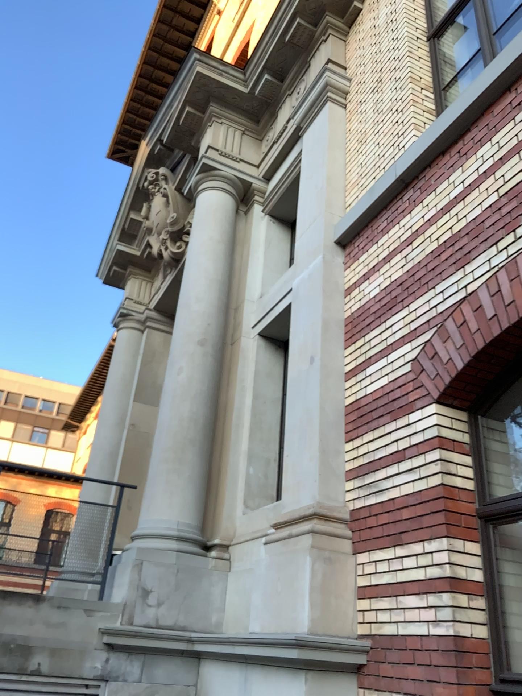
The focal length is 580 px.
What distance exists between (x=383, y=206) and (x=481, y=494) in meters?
2.50

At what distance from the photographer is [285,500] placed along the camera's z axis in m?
4.51

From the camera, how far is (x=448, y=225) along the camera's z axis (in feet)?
12.7

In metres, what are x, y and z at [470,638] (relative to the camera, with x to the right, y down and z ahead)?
(1.07, 1.52, 2.96)

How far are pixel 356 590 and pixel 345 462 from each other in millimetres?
893

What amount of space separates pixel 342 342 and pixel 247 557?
6.29 feet

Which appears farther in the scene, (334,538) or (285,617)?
(334,538)

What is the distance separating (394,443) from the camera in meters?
3.83

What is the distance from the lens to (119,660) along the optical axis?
4.55 metres

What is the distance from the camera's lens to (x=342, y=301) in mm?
4996

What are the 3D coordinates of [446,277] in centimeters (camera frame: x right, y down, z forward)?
(121, -41, 376)

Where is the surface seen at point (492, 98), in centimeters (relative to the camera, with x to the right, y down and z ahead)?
(153, -160, 383)

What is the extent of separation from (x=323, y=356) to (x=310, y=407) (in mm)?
461

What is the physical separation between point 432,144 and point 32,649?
4736 millimetres

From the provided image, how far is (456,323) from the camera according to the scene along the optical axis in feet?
11.7

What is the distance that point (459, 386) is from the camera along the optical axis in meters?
3.50

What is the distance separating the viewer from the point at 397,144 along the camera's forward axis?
193 inches

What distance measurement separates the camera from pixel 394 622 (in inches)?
132

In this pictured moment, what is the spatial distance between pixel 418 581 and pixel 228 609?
171cm
